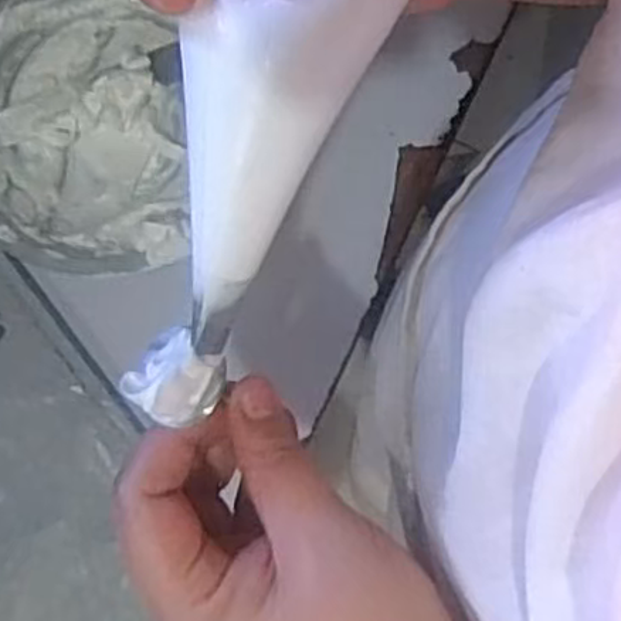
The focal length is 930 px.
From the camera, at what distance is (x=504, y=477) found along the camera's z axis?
27.7 cm

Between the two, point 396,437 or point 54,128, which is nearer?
point 396,437

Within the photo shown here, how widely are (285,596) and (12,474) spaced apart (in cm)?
37.5

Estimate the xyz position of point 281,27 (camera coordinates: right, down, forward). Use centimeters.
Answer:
(-0.7, -6.9, 22.2)

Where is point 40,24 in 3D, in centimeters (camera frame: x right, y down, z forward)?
(-19.9, -21.0, 66.1)

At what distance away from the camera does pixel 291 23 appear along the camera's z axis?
0.22 meters

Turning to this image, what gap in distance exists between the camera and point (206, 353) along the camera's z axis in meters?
0.28

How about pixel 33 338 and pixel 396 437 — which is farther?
pixel 33 338

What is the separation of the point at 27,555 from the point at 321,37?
480mm

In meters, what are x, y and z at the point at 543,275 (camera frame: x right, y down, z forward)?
(0.060, -0.009, 0.240)

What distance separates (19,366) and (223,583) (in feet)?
1.25

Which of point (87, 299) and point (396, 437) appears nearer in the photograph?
point (396, 437)

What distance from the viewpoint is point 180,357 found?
283 millimetres

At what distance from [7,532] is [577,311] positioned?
0.48 metres

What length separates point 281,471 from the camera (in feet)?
1.00

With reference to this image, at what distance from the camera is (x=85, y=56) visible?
26.17 inches

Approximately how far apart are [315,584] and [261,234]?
0.11 m

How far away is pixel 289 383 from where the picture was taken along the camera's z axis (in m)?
0.62

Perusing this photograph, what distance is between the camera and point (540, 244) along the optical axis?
9.50 inches

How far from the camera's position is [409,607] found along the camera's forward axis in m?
0.30

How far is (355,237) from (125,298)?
0.16 metres
